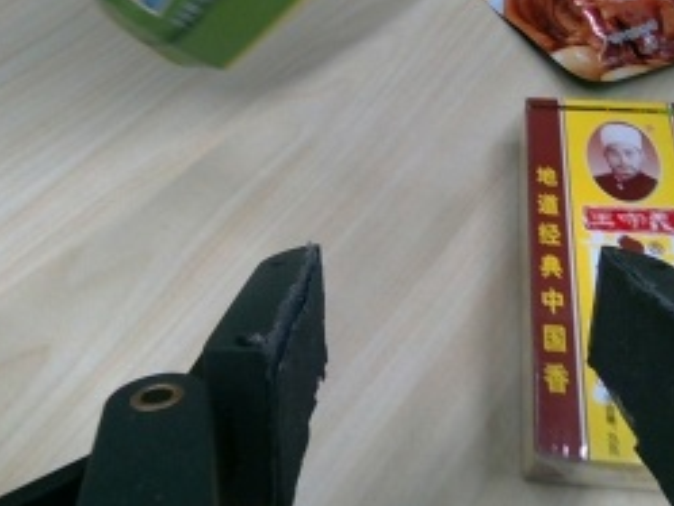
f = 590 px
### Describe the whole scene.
Two dark gripper fingers with worn, ragged edges reach over a pale wood-grain surface. On the right is a yellow and dark red box with Chinese writing and an oval portrait of a man, partly hidden by one finger. Part of a green package shows at the top left, and part of a shiny packet with a brownish-red food picture shows at the top right.

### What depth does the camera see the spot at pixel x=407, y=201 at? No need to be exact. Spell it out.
two hundred five millimetres

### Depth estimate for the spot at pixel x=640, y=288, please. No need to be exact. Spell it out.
eighty-one millimetres

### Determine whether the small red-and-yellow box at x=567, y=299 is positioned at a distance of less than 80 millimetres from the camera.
no

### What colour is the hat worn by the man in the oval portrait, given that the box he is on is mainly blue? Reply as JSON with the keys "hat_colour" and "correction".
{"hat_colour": "white", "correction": "The box is not mainly blue; it is yellow with a dark red side strip."}

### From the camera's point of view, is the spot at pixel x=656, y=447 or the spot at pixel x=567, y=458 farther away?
the spot at pixel x=567, y=458

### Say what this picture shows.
A dark two-fingered gripper is over a light wooden-looking surface with a few packaged goods on it, including a yellow and dark red box with Chinese writing.

